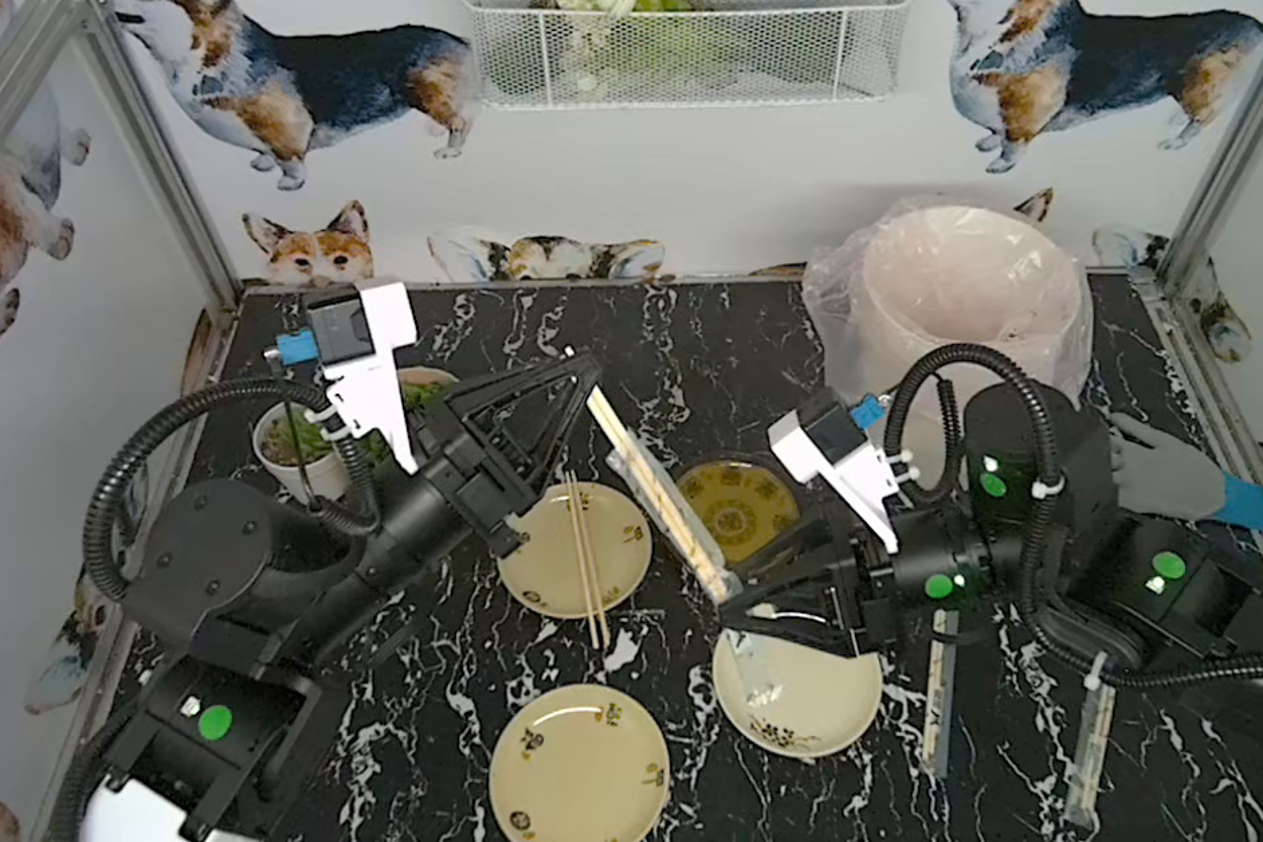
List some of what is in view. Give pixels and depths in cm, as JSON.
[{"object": "cream plate", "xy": [576, 767], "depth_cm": 85.7}]
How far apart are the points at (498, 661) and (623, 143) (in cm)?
58.4
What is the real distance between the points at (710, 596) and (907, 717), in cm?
38.7
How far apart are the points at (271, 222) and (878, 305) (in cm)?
75.1
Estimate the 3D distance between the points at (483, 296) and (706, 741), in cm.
61.0
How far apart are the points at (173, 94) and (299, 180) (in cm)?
16.0
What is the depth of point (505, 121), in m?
1.120
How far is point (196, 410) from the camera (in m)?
0.415
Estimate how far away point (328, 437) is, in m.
0.486
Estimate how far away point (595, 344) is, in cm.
118.6
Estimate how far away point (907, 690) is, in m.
0.911
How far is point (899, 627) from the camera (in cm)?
54.7
